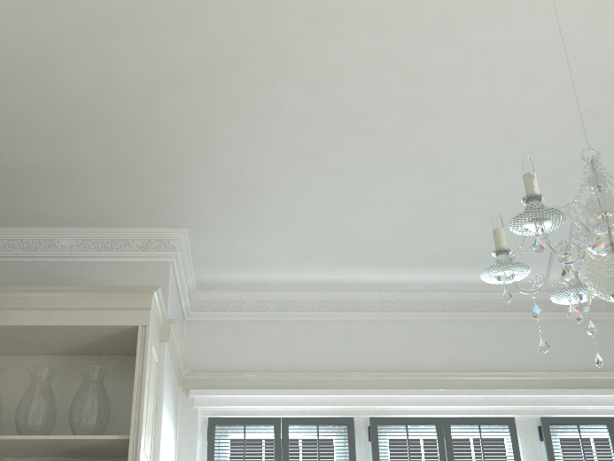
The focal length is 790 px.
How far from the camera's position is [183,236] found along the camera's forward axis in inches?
168

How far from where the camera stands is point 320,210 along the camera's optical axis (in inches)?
163

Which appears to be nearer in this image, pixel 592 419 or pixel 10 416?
pixel 10 416

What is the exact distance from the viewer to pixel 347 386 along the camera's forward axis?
476cm

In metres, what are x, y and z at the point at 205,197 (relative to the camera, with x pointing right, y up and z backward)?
(-0.52, 0.17, -3.99)

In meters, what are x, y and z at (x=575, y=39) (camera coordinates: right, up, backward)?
(1.03, 0.73, -3.09)

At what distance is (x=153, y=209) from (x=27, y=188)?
640mm

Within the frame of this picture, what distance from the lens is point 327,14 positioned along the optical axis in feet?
9.61

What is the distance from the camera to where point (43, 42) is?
2993mm

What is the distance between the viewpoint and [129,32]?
2.97 m

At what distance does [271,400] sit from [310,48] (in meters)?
2.37

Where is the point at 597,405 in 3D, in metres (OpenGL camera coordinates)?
(1.75, -1.05, -4.79)

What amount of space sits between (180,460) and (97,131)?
2.04m

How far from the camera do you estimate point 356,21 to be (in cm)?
296

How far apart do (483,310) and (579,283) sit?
291cm

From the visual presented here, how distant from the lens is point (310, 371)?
15.7 feet

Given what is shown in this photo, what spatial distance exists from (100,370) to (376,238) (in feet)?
5.50

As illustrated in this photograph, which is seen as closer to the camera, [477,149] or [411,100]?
[411,100]

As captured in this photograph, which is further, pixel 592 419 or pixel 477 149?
pixel 592 419

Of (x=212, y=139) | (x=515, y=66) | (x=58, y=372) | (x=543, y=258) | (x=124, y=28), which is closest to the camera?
(x=124, y=28)

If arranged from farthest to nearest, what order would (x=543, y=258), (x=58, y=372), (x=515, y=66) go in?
(x=543, y=258)
(x=58, y=372)
(x=515, y=66)

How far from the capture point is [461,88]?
10.9 ft

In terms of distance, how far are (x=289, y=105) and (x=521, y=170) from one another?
124 cm
